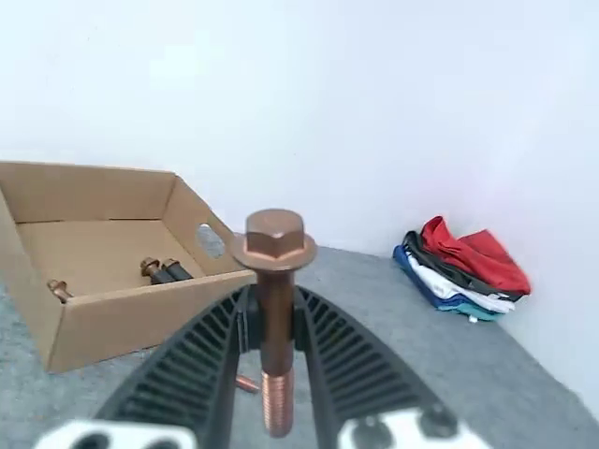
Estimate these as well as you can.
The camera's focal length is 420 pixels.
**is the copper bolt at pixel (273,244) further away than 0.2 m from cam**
No

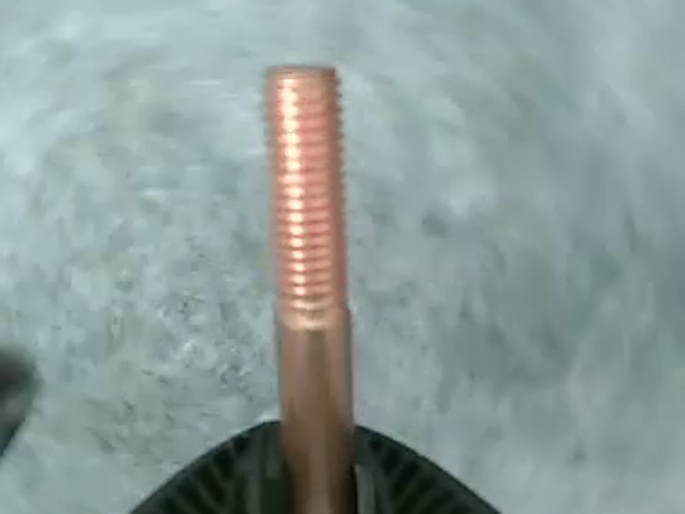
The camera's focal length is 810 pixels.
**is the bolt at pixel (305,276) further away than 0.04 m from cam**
Yes

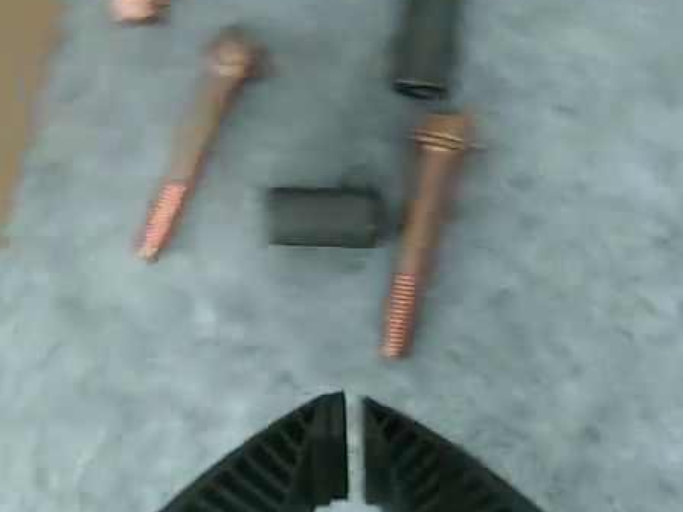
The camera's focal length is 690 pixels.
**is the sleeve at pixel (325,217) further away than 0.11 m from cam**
Yes

